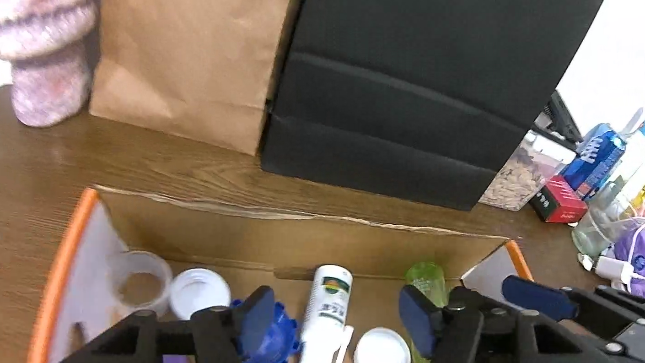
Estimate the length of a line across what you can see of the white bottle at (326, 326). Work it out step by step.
Real size ≈ 2.9 cm
Edge pixels: (303, 322), (345, 330)
Apparent size = sqrt((345 - 303)^2 + (330 - 322)^2) = 43 px
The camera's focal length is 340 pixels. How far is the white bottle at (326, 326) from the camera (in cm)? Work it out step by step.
Distance from the camera = focal length * real size / apparent size = 340 * 2.9 / 43 = 22.9 cm
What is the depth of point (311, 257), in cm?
25.4
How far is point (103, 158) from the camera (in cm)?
27.4
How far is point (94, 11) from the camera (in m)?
0.240
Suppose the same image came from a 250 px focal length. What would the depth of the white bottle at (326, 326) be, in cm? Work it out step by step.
Distance from the camera = focal length * real size / apparent size = 250 * 2.9 / 43 = 16.9 cm
